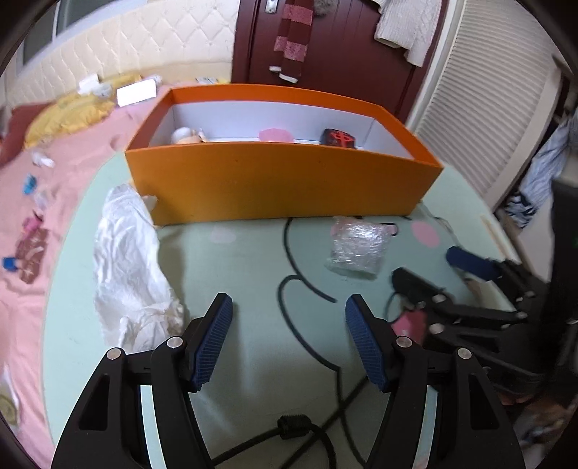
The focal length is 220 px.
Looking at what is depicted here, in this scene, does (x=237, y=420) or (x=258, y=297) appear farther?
(x=258, y=297)

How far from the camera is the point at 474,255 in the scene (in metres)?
0.147

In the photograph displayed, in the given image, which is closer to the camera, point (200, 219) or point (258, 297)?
point (258, 297)

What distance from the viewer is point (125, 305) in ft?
0.288

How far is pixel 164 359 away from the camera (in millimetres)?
61

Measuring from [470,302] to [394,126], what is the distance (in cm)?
20.8

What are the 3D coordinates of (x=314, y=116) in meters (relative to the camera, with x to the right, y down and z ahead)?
(0.030, -0.136, 0.211)

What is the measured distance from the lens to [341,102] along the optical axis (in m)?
0.202

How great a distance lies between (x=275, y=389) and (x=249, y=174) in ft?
0.401

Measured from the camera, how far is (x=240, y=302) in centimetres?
12.6

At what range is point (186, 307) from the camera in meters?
0.117

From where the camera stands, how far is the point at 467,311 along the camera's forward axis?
0.090 m

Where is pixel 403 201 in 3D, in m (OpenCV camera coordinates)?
(0.107, -0.037, 0.182)

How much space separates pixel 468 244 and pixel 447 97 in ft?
2.614

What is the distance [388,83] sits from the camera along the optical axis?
689 millimetres

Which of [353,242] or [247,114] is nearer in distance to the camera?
[353,242]

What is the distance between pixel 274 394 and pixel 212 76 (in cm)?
97.8

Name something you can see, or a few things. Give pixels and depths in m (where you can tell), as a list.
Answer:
- white bag (126, 267): 0.091 m
- bedcover (22, 202)
